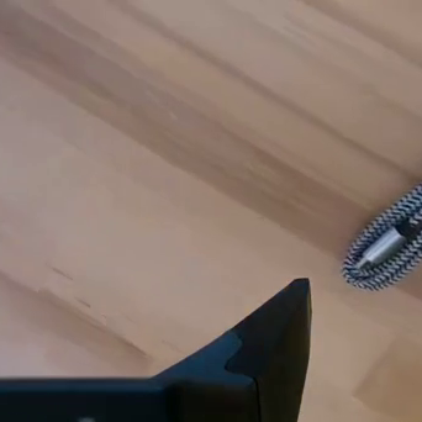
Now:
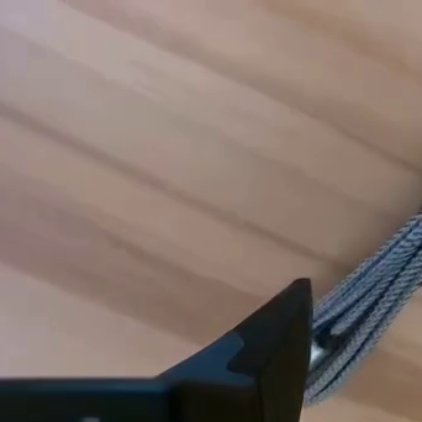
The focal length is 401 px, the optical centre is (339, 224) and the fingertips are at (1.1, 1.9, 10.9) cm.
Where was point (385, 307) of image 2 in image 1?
out of view
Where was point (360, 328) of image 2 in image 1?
out of view
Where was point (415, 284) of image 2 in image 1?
out of view
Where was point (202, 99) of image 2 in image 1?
[329, 42]
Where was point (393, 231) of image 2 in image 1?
out of view
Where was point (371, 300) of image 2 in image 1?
out of view
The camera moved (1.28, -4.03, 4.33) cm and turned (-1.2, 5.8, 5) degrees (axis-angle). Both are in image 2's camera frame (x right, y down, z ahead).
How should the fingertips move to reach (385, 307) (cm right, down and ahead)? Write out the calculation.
In image 1: out of view, so can't triangulate
Depth ≈ 12.4 cm
Right of the camera = (x - centre x) * depth / focal length = (385 - 339) * 12.4 / 401 = 1.4 cm
Down from the camera = (y - centre y) * depth / focal length = (307 - 224) * 12.4 / 401 = 2.6 cm
From the fingertips = (right, down, depth) - fingertips = (1.4, 2.6, 12.4) - (1.1, 1.9, 10.9) = (0.3, 0.7, 1.5) cm
Would the fingertips close on that exact spot? maybe
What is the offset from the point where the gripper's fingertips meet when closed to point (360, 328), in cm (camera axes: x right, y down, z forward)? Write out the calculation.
In image 1: out of view, so can't triangulate
Depth ≈ 12.6 cm
Right of the camera = (x - centre x) * depth / focal length = (360 - 339) * 12.6 / 401 = 0.7 cm
Down from the camera = (y - centre y) * depth / focal length = (328 - 224) * 12.6 / 401 = 3.3 cm
From the fingertips = (right, down, depth) - fingertips = (0.7, 3.3, 12.6) - (1.1, 1.9, 10.9) = (-0.4, 1.4, 1.7) cm
Would the fingertips close on that exact spot? no
